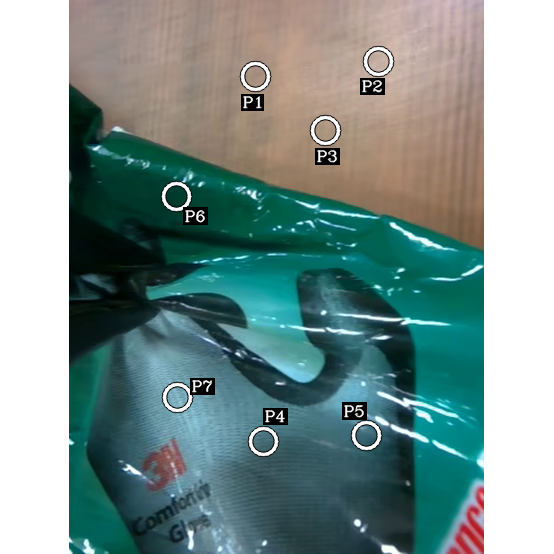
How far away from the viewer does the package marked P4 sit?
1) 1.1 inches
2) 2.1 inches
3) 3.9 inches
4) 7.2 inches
3
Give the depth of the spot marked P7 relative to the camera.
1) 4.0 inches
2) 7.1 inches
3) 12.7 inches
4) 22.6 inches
1
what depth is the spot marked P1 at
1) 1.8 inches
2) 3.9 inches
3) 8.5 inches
2
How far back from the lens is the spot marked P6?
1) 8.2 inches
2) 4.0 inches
2
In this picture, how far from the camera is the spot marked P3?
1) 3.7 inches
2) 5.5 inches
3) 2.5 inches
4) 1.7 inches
1
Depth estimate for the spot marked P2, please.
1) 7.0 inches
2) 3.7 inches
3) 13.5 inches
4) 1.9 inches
2
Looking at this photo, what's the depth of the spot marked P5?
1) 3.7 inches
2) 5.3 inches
1
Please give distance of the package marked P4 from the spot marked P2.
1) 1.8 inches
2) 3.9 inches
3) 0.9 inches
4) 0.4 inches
2
